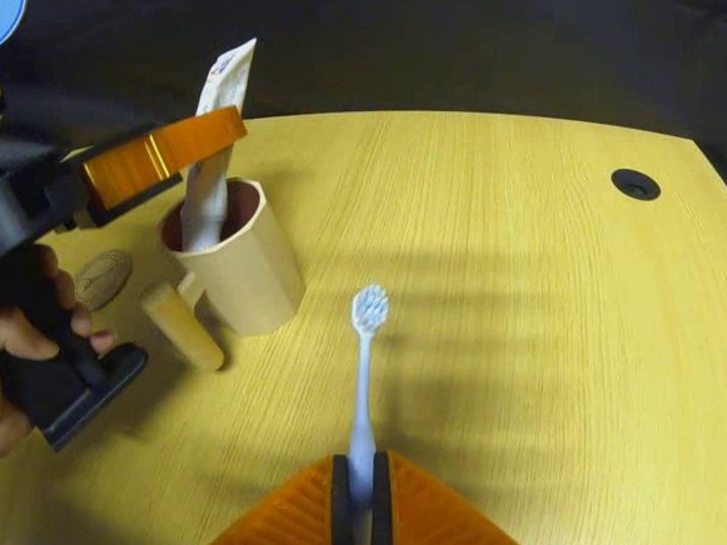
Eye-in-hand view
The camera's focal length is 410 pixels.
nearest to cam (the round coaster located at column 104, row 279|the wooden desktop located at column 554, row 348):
wooden desktop
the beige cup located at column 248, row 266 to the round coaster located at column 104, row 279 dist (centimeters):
25.5
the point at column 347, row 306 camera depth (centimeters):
30.4
